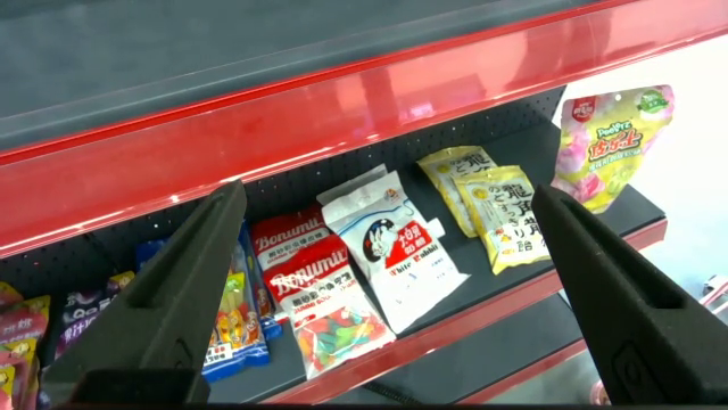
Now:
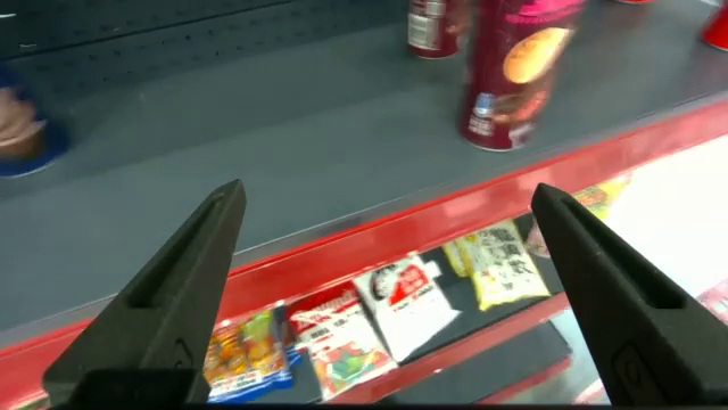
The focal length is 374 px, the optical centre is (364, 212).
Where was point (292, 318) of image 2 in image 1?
[272, 282]
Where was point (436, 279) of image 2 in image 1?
[440, 239]
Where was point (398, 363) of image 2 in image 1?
[397, 335]
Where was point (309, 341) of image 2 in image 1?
[291, 309]
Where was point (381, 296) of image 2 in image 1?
[376, 257]
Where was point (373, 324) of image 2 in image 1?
[367, 289]
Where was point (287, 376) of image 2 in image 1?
[263, 350]
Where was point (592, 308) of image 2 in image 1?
on the gripper
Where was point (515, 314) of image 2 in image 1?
[531, 280]
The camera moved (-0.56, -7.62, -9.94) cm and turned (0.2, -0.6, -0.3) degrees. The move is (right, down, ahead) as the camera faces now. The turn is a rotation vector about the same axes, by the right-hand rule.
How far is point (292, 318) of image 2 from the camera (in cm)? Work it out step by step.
Match in image 1: (272, 282)
Lens distortion: small
Corrected for the turn = (272, 282) rotated by (-0.2, 0.6, 0.3) degrees = (276, 283)
Parallax in y = 283 - 318 = -35 px
Pixels from centre = 283 - 212 = 71 px
Depth = (focal length * move down - pixels from centre * move ahead) / parallax = (374 * (-7.62) - 71 * (-9.94)) / (-35) = (-2849.88 - (-705.74)) / (-35) = -2144.14 / (-35) = 61.3 cm
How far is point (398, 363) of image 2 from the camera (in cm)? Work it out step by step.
Match in image 1: (397, 335)
Lens distortion: small
Corrected for the turn = (397, 335) rotated by (-0.2, 0.6, 0.3) degrees = (400, 337)
Parallax in y = 337 - 363 = -26 px
Pixels from centre = 337 - 212 = 125 px
Depth = (focal length * move down - pixels from centre * move ahead) / parallax = (374 * (-7.62) - 125 * (-9.94)) / (-26) = (-2849.88 - (-1242.5)) / (-26) = -1607.38 / (-26) = 61.8 cm
